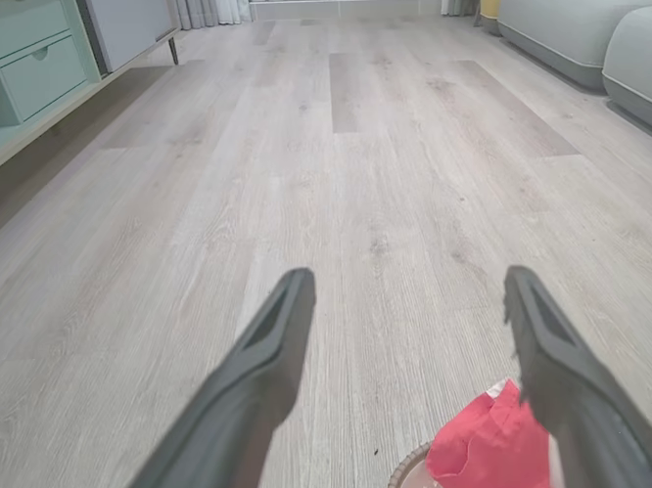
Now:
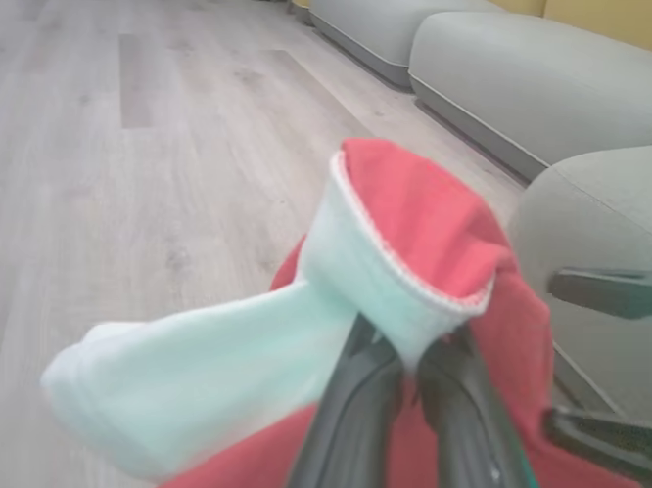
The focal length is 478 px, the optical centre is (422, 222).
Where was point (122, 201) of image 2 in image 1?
[334, 193]
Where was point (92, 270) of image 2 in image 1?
[310, 249]
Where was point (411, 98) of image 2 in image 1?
[603, 100]
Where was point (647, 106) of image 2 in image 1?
out of view
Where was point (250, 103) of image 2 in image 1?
[440, 108]
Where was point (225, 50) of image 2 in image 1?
[418, 62]
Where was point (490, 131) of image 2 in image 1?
out of view
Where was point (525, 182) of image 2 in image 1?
out of view
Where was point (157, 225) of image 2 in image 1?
[362, 215]
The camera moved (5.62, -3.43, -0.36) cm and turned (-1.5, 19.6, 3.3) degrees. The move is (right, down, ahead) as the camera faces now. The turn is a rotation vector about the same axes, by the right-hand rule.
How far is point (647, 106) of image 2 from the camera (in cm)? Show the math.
Same point in image 1: out of view, so can't triangulate
Depth by eye ≈ 105.9 cm
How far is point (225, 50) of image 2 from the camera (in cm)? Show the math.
Same point in image 1: (418, 62)
Lens distortion: small
Corrected for the turn = (418, 62) rotated by (1.5, -19.6, -3.3) degrees = (236, 42)
Shift in x = 236 - 225 = 11 px
Pixels from centre = 236 - 422 = -186 px
Depth = (focal length × move right - pixels from centre × move ahead) / shift = (478 × 5.62 - (-186) × (-0.36)) / 11 = (2686.36 - 66.96) / 11 = 2619.4 / 11 = 238.1 cm
